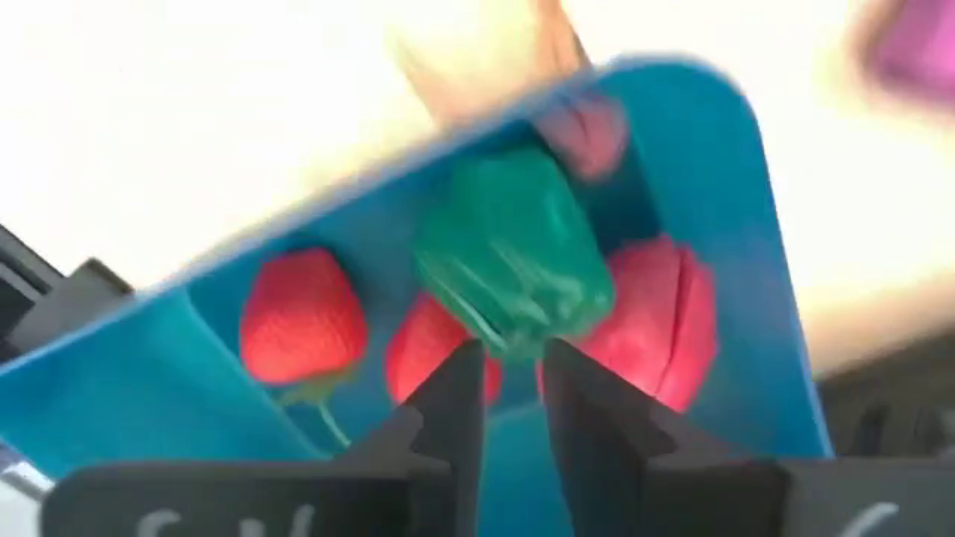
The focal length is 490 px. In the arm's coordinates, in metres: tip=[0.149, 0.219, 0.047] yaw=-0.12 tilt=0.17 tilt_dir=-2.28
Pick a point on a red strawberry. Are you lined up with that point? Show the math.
Red strawberry: at (303, 328)
Going straight down, the gripper lands at: (521, 316)
Error right in the picture ~ -0.065 m
Error up in the picture ~ -0.017 m
Picture right, in the arm's axes = (cos(yaw), sin(yaw)) = (cos(-0.12), sin(-0.12)) = (0.993, -0.120)
Picture up, in the arm's axes = (-sin(yaw), cos(yaw)) = (0.120, 0.993)
Move = error right * picture right + error up * picture up = -0.065 * (0.993, -0.120) + (-0.017) * (0.120, 0.993) = (-0.067, -0.009) m
New position = tip + move = (0.149, 0.219) + (-0.067, -0.009) = (0.082, 0.210) m
Distance to move = sqrt((-0.067)**2 + (-0.009)**2) = 0.068 m
Lined up (within 0.02 m)? 0.068 >= 0.02, so no
